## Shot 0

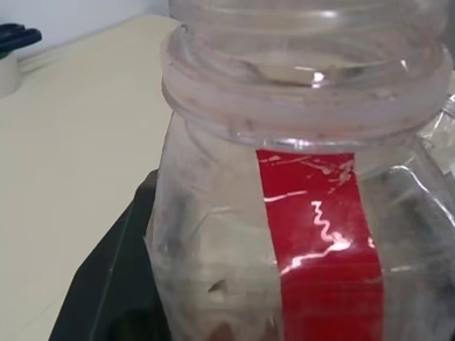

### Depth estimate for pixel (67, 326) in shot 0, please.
The range from the camera to pixel (67, 326) in shot 0 is 6.2 cm.

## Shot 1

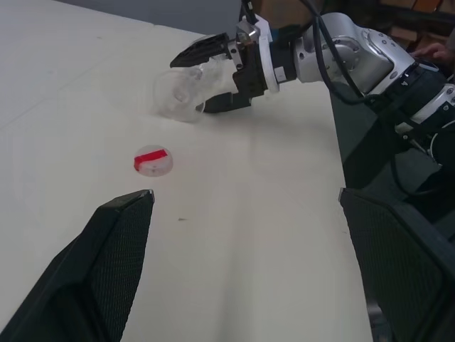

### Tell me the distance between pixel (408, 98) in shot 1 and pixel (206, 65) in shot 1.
The distance from pixel (408, 98) in shot 1 to pixel (206, 65) in shot 1 is 22.9 cm.

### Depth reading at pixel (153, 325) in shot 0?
Relative to the camera, pixel (153, 325) in shot 0 sits at a depth of 6.4 cm.

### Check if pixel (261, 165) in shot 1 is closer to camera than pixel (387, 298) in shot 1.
No.

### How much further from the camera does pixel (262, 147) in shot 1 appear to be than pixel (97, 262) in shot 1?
Measured from the camera, pixel (262, 147) in shot 1 sits behind pixel (97, 262) in shot 1 by 29.0 cm.

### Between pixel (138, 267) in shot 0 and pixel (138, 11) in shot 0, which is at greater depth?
Comparing pixel (138, 267) in shot 0 with pixel (138, 11) in shot 0, the object at greater depth is pixel (138, 11) in shot 0.

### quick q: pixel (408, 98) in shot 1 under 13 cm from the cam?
No.

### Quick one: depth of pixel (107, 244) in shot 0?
In camera coordinates, pixel (107, 244) in shot 0 has a depth of 7.1 cm.

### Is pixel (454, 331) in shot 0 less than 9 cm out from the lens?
Yes.

